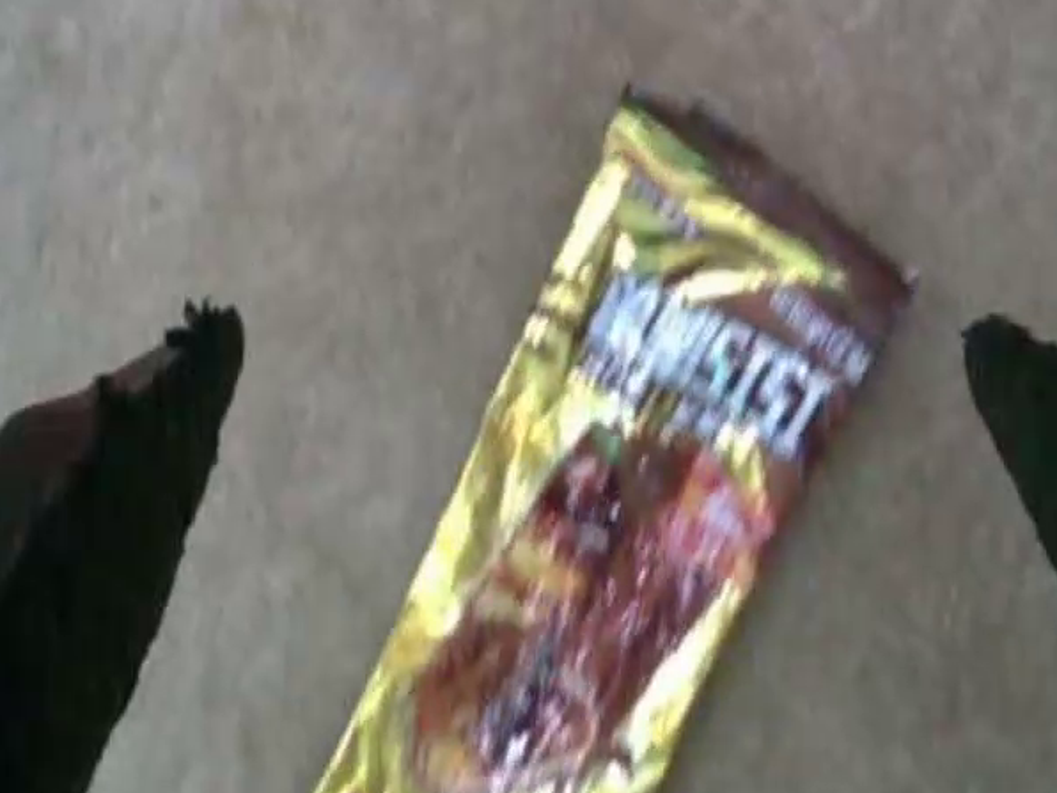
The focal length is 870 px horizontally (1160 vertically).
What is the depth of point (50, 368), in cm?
27.4
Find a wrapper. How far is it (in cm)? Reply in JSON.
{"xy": [605, 533], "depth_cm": 21.7}
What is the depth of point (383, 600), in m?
0.238
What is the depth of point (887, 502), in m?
0.206
